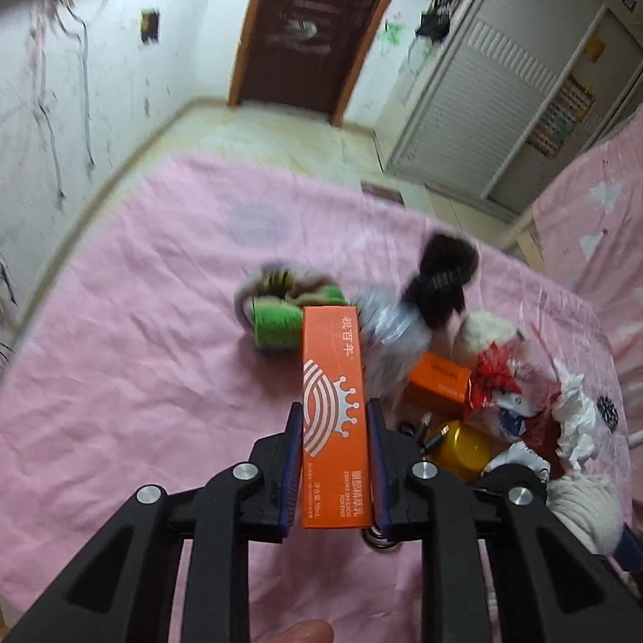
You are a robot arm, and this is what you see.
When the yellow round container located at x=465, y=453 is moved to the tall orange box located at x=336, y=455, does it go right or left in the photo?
left
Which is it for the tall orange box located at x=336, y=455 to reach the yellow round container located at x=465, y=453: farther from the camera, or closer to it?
farther
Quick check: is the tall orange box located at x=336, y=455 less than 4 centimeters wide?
yes
